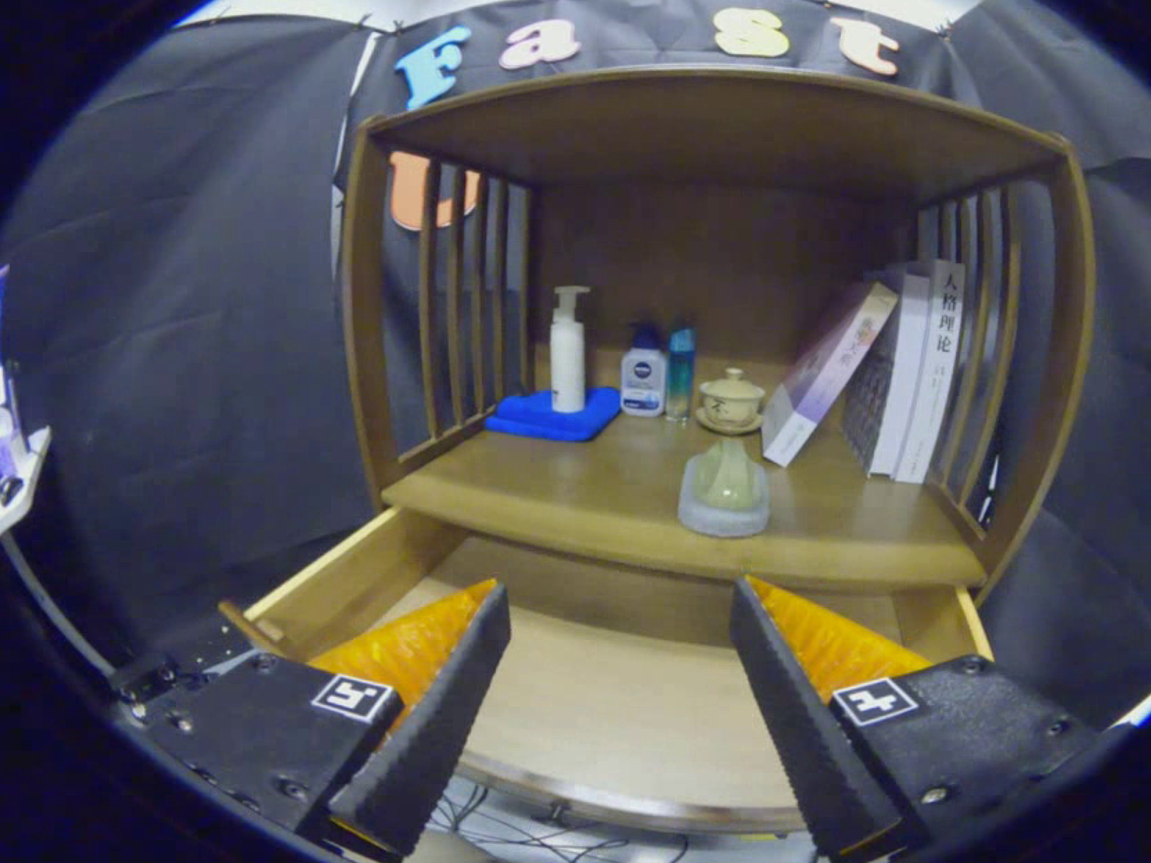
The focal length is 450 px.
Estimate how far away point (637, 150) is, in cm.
38.0
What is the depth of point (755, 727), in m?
0.24
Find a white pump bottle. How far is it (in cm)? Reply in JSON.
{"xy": [567, 328], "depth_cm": 56.3}
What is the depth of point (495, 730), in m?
0.23
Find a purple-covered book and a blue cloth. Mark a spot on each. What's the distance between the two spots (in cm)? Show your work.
Purple-covered book: pixel (831, 356), depth ≈ 40.2 cm
Blue cloth: pixel (524, 416), depth ≈ 53.6 cm
Difference in the image plane ≈ 33.3 cm
Depth difference = 53.6 − 40.2 = 13.4 cm
Distance = √(difference in the image plane² + depth difference²) = √(33.3² + 13.4²) = 35.9 cm
